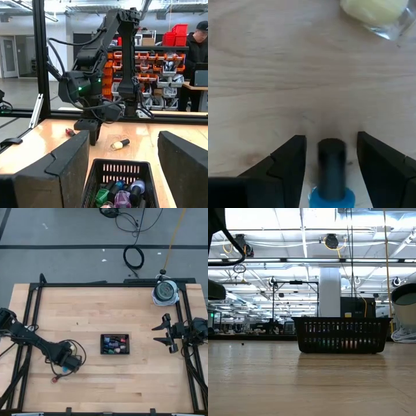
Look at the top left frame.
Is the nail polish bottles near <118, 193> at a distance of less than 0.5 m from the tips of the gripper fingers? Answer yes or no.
yes
